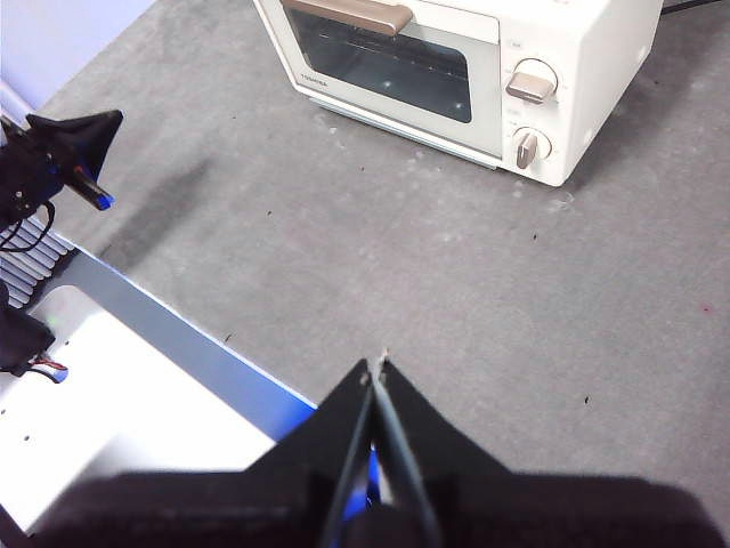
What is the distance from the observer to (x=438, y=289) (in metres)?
0.51

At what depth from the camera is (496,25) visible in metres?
0.39

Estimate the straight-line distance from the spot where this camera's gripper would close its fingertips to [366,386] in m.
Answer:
0.02

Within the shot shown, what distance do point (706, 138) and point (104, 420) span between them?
66.8 cm

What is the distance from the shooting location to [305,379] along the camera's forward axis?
1.621ft

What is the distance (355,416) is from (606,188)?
49.8 cm

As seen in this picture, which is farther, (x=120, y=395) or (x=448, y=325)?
(x=120, y=395)

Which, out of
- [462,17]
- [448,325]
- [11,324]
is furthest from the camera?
[11,324]

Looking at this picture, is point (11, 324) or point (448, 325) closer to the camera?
point (448, 325)

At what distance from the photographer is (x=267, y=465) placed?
8.0 cm

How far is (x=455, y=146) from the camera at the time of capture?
1.810 feet

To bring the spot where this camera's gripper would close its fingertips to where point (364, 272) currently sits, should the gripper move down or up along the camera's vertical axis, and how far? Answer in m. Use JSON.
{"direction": "up", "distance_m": 0.026}

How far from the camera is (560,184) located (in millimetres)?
499

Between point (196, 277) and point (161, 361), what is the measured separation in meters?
0.10

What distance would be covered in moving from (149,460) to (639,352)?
451 mm

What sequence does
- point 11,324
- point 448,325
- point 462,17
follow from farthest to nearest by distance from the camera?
point 11,324
point 448,325
point 462,17

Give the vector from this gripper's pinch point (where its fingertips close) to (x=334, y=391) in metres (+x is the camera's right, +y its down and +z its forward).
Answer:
(-0.008, -0.001, -0.025)

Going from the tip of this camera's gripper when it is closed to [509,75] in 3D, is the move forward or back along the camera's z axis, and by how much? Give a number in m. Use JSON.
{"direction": "forward", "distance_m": 0.286}

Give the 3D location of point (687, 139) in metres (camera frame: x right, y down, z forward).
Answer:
(0.319, -0.135, 0.527)

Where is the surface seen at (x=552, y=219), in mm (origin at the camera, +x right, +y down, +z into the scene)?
(179, -53, 517)

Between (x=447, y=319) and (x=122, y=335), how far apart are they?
352 mm

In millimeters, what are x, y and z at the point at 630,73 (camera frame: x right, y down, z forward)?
(258, -200, 521)

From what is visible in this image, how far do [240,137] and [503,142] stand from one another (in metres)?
0.35

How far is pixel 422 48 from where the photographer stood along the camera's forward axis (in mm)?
465

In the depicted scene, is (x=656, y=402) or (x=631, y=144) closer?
(x=656, y=402)

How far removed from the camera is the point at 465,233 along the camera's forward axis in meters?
0.53

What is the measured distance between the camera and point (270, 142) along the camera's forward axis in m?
0.66
